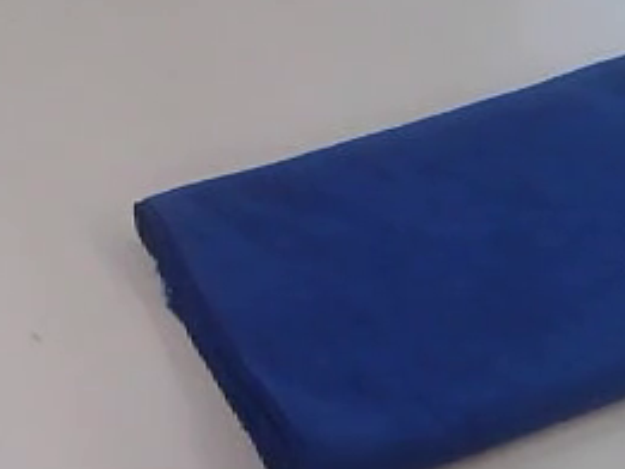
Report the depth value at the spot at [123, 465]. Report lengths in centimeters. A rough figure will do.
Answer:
47 cm.
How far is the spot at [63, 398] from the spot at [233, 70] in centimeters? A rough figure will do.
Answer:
25 cm.
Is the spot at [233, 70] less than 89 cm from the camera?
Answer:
Yes.
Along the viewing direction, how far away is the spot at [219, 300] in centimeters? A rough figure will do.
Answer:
51 cm.
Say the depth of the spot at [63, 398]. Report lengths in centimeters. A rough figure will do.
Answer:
49 cm.
